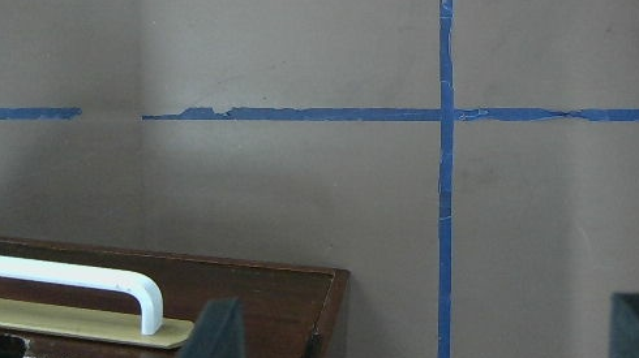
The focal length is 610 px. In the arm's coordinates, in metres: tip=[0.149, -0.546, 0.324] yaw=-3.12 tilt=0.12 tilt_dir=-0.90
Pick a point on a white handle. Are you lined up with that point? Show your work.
White handle: pixel (129, 281)
Going straight down, the gripper lands at: (422, 155)
Gap right in the picture ≈ -0.165 m
Gap up in the picture ≈ -0.048 m
Picture right, in the arm's axes = (cos(yaw), sin(yaw)) = (cos(-3.12), sin(-3.12)) = (-1.000, -0.022)
Picture up, in the arm's axes = (-sin(yaw), cos(yaw)) = (0.022, -1.000)
Move = gap right × picture right + gap up × picture up = -0.165 × (-1.000, -0.022) + (-0.048) × (0.022, -1.000) = (0.164, 0.052) m
Target = tip + move = (0.149, -0.546) + (0.164, 0.052) = (0.313, -0.494) m
Length of the move = √(0.164² + 0.052²) = 0.172 m
Lined up (within 0.02 m)? 0.172 ≥ 0.02, so no
